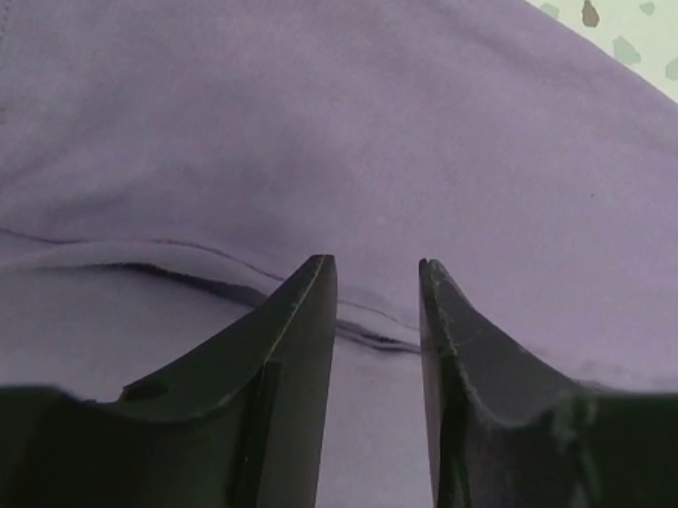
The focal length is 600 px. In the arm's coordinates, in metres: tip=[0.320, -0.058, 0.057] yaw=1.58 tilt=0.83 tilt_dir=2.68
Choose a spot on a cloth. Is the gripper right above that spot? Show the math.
Cloth: at (192, 65)
Spot straight below the gripper: (312, 230)
Offset right in the picture ≈ -0.035 m
Offset up in the picture ≈ 0.050 m
Picture right, in the arm's axes = (cos(yaw), sin(yaw)) = (cos(1.58), sin(1.58)) = (-0.009, 1.000)
Picture up, in the arm's axes = (-sin(yaw), cos(yaw)) = (-1.000, -0.009)
Move = offset right × picture right + offset up × picture up = -0.035 × (-0.009, 1.000) + 0.050 × (-1.000, -0.009) = (-0.050, -0.035) m
New position = tip + move = (0.320, -0.058) + (-0.050, -0.035) = (0.270, -0.093) m
Length of the move = √((-0.050)² + (-0.035)²) = 0.061 m
Lined up (within 0.02 m)? 0.061 ≥ 0.02, so no
